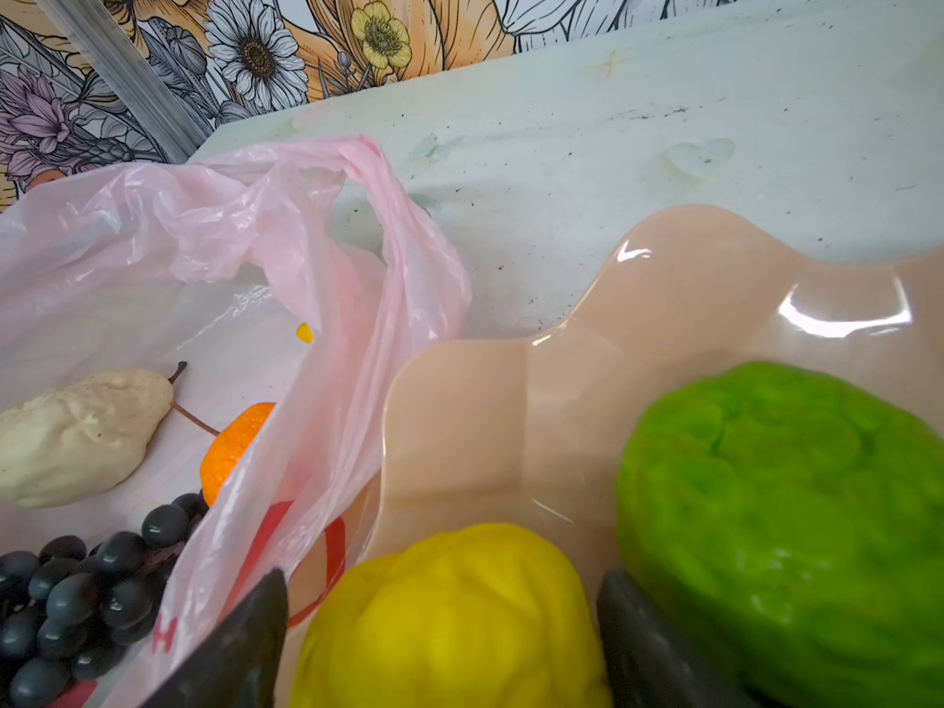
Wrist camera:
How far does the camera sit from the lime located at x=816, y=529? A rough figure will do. 7 centimeters
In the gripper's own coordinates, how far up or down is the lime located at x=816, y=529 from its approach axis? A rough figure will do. 3 centimeters up
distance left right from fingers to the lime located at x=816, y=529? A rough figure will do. 7 centimeters right
